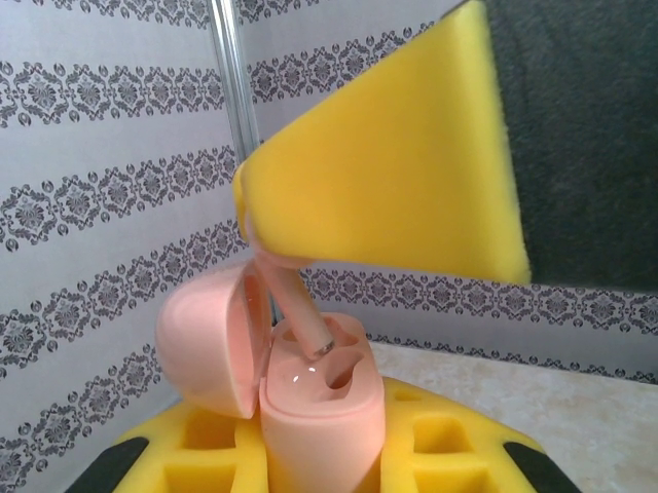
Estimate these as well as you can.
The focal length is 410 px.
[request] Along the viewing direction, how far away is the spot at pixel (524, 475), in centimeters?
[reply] Its depth is about 5.5 centimeters.
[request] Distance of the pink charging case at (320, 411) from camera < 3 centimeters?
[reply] No
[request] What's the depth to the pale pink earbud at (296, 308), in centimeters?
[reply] Approximately 7.2 centimeters.
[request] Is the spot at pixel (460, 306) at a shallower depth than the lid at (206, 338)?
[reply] No
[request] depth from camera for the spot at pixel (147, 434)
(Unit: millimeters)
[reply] It's roughly 65 millimeters from the lens.
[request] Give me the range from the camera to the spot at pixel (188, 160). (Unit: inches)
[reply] The spot at pixel (188, 160) sits about 26.9 inches away.
